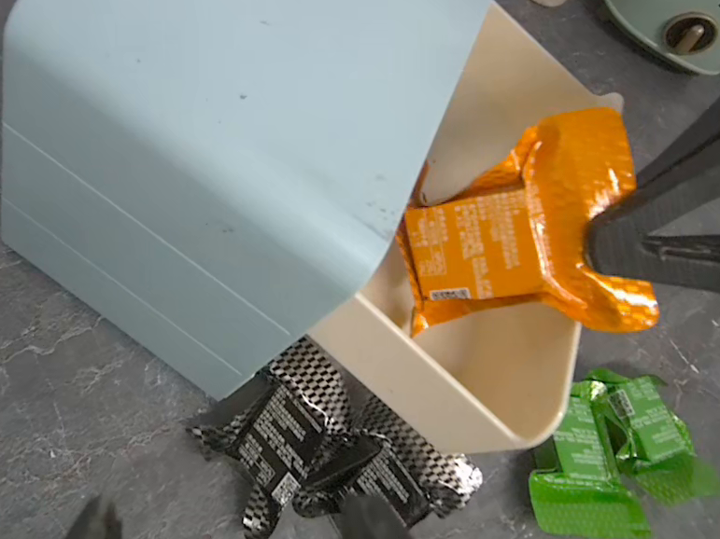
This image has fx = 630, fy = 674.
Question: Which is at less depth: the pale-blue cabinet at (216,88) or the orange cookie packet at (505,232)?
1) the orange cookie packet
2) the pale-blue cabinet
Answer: 2

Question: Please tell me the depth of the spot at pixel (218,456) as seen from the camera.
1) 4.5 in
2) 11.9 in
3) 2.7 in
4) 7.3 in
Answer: 2

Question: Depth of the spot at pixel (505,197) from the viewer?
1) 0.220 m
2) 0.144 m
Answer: 1

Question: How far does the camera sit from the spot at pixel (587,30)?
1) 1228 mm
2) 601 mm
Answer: 2

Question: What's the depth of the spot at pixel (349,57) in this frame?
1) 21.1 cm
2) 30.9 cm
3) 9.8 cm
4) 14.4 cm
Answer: 1

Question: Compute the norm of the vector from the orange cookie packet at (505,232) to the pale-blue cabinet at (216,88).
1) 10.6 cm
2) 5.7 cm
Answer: 1

